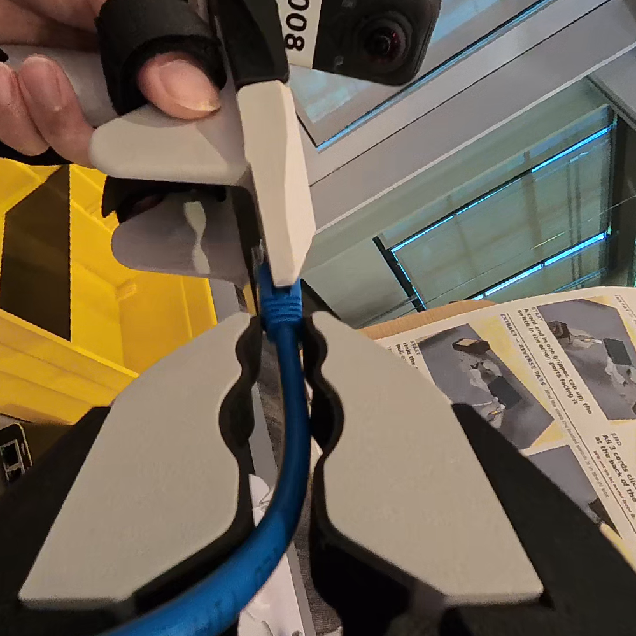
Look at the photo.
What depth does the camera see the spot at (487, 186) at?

~452.1 cm.

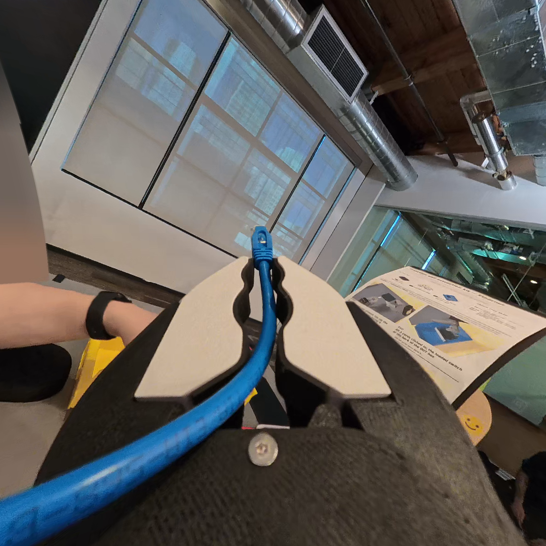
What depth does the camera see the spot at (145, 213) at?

~267.1 cm.

